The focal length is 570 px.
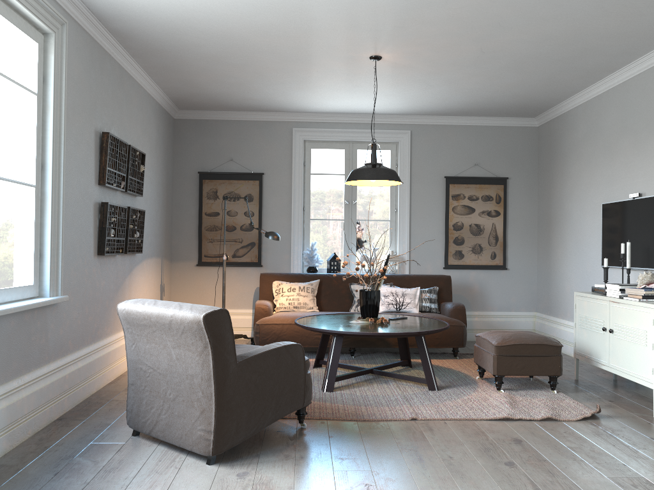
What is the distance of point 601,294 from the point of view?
4682mm

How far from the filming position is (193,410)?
9.62ft

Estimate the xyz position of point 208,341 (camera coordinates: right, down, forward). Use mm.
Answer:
(-589, 499, 2814)

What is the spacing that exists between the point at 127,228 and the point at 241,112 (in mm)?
2469

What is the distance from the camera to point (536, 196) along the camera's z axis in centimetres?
700

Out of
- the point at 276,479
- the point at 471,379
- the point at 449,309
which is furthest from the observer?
the point at 449,309

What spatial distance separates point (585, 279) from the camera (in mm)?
5785

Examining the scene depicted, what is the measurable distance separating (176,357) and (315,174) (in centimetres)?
425

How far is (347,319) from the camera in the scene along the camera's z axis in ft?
16.2

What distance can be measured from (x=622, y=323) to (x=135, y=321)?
3409 millimetres

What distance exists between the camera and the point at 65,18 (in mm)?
3739

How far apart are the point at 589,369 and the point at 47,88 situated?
5.07 meters

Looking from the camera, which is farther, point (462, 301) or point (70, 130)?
point (462, 301)

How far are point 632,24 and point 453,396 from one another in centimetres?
299

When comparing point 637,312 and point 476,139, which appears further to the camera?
point 476,139

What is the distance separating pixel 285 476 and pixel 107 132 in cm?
298

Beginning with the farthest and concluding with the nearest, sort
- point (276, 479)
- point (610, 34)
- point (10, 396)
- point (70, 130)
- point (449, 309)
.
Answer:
point (449, 309) → point (610, 34) → point (70, 130) → point (10, 396) → point (276, 479)

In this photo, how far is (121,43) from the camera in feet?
15.0

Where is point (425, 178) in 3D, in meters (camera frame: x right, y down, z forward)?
(1.21, -0.77, 6.95)

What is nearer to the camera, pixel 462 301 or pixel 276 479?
pixel 276 479

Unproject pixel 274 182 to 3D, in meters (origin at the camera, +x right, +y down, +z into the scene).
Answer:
(-0.64, -0.71, 6.87)

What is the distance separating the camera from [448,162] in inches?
274

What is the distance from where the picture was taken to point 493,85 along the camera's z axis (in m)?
5.61
